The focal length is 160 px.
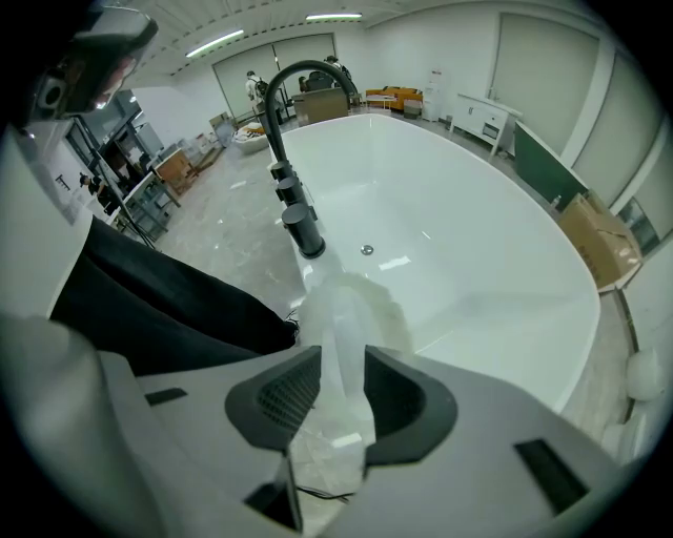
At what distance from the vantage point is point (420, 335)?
57.8 centimetres

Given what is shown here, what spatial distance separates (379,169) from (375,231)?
0.48m

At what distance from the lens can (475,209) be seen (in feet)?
1.63

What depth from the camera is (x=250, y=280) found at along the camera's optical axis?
972 millimetres

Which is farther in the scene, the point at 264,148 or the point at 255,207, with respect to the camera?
the point at 264,148

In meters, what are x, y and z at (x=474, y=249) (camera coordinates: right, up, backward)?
(0.564, 0.084, -0.551)

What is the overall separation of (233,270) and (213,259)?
0.32m

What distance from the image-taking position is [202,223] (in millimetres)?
1421

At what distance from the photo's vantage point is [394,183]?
34.70 inches

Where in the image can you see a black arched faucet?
(272, 114)

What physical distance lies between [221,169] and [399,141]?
121.20 inches

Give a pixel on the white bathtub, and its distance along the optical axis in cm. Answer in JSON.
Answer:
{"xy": [473, 264], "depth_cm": 57.1}

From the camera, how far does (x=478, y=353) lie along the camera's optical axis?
47.1 cm

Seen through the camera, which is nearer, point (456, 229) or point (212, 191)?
point (456, 229)

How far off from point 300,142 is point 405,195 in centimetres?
72.2

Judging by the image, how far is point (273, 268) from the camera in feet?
3.24

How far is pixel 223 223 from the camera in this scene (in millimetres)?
1327

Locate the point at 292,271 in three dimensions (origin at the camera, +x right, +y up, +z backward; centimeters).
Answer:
(-29.8, -1.4, -95.4)
